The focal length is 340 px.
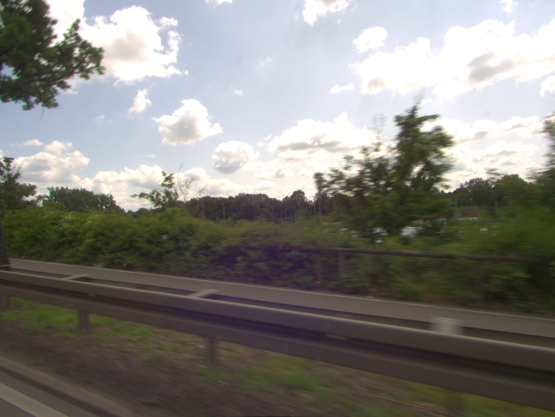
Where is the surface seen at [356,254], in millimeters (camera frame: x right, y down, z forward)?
(1468, 819, 6387)

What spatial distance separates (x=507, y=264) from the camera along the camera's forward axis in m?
5.24

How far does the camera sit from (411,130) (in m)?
9.00

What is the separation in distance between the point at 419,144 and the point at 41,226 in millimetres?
12377

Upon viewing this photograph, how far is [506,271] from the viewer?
5257 millimetres

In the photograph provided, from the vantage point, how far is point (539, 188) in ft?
24.7

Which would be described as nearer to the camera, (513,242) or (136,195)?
(513,242)

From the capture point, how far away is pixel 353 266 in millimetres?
6568

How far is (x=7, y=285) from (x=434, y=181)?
871 centimetres

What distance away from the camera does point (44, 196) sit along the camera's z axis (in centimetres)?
2176

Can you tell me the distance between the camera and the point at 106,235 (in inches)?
391

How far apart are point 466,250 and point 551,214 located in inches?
67.3

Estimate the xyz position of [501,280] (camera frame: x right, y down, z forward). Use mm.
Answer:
(3607, 1122, 5565)

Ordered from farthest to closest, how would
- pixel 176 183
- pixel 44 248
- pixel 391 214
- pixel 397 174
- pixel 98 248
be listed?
pixel 176 183, pixel 44 248, pixel 98 248, pixel 397 174, pixel 391 214

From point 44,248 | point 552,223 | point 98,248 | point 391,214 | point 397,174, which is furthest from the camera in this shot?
point 44,248

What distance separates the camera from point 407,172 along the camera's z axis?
28.3ft

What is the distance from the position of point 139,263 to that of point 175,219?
1.45 meters

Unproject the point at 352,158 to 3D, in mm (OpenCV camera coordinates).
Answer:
(1930, -1223, 8881)

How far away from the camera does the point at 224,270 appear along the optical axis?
7.80 meters

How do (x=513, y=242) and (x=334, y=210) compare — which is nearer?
(x=513, y=242)

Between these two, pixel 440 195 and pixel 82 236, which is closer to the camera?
pixel 440 195

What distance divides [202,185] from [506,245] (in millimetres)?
13887

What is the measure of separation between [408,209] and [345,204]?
6.36ft
